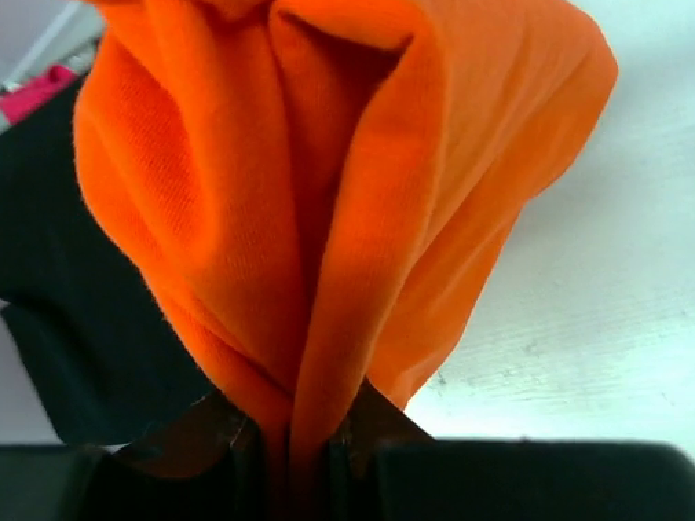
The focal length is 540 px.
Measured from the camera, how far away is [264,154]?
0.266 ft

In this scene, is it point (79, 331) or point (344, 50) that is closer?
point (344, 50)

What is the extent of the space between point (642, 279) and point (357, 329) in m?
0.247

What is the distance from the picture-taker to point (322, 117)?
0.086 metres

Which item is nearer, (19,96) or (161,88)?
(161,88)

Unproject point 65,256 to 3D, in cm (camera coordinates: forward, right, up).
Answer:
(33.3, -17.9, 0.3)

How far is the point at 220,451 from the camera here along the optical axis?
69mm

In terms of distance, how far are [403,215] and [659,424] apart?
0.918ft

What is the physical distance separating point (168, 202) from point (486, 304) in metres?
0.258

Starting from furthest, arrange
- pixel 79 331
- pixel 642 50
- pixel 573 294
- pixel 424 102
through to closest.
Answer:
pixel 79 331
pixel 573 294
pixel 642 50
pixel 424 102

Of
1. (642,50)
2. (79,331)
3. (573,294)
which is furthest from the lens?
(79,331)

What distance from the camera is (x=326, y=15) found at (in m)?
0.079

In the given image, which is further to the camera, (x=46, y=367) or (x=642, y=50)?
(x=46, y=367)

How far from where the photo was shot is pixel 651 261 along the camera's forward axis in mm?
275

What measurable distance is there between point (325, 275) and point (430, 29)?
0.038 meters

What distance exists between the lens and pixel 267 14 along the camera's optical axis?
82 mm

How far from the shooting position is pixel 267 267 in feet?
0.273

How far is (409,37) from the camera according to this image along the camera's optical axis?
0.078 m

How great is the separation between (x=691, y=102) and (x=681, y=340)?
0.116 metres

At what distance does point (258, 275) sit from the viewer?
0.083 m

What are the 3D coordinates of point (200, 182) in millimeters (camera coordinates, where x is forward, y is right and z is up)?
(80, -22, 12)

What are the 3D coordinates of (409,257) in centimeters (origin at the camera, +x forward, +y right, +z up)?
(8.1, 0.9, 0.0)
